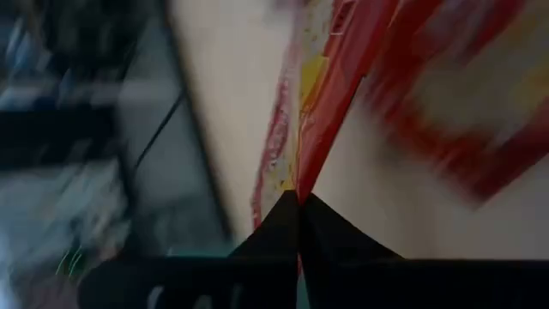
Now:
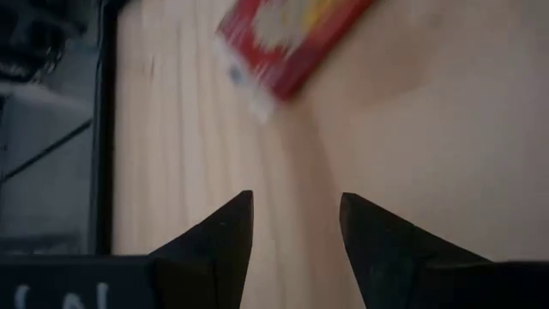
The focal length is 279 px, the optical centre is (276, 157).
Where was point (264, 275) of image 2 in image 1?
[332, 181]
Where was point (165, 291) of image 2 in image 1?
on the gripper
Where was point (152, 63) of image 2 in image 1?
[202, 32]
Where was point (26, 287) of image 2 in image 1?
on the gripper
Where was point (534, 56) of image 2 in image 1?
out of view
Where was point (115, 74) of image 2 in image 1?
[178, 52]
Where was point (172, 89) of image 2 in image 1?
[224, 49]
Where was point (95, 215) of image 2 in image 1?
[200, 169]
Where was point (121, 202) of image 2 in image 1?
[214, 154]
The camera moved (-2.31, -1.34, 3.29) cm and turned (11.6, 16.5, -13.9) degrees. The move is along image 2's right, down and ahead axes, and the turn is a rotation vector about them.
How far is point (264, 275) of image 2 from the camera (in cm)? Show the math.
Same point in image 1: (332, 181)
Lens distortion: small
Corrected for the turn = (332, 181) rotated by (-11.6, -16.5, 13.9) degrees = (237, 242)
Parallax in y = 242 - 275 = -33 px
Pixels from centre = 242 - 157 = 85 px
Depth = (focal length × move down - pixels from centre × move ahead) / parallax = (279 × (-1.34) - 85 × 3.29) / (-33) = (-373.86 - 279.65) / (-33) = -653.51 / (-33) = 19.8 cm
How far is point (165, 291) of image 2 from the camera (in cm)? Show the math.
Same point in image 1: it moves with the camera, so can't triangulate
Depth by eye ≈ 3.5 cm
